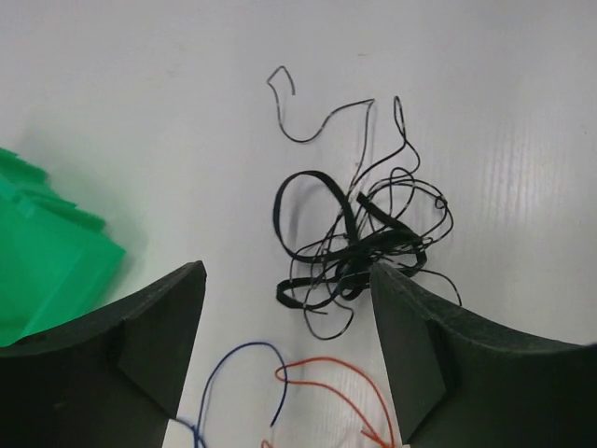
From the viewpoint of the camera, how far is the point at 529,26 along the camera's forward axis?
255 mm

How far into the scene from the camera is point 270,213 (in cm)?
27.9

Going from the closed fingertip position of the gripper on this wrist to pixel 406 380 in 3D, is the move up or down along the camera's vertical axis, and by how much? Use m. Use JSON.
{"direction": "down", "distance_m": 0.027}

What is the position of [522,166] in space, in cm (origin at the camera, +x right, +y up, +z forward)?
(14.7, 4.2, 24.0)

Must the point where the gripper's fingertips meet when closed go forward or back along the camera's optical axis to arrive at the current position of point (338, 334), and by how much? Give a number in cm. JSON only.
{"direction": "forward", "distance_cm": 10.1}

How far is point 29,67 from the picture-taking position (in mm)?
374

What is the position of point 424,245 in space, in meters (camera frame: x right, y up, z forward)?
(0.083, -0.011, 0.245)

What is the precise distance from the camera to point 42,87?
0.364 metres

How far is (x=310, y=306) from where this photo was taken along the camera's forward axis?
0.257m

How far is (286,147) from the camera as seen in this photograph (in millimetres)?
285

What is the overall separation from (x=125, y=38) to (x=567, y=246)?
0.407m

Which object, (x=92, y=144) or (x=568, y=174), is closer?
(x=568, y=174)

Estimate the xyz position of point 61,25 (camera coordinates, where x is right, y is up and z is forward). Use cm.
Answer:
(-24.8, 21.0, 37.3)

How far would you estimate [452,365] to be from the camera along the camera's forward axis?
72mm

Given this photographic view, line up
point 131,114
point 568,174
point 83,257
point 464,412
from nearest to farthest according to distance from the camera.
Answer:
1. point 464,412
2. point 568,174
3. point 83,257
4. point 131,114

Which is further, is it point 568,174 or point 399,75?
point 399,75

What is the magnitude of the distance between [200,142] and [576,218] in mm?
278

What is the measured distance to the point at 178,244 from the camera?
0.964 feet

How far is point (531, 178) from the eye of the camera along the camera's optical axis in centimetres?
23.8

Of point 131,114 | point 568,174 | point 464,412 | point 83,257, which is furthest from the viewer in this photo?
point 131,114

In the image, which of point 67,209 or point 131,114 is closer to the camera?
point 67,209

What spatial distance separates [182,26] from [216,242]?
207 millimetres

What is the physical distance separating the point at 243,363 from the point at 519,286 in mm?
192

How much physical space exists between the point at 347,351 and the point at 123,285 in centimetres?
18.9

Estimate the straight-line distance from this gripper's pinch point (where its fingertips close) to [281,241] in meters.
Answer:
0.118

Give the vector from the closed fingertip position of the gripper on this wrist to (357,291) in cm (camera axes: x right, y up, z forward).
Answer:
(4.4, -2.6, 9.6)

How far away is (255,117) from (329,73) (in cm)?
6.9
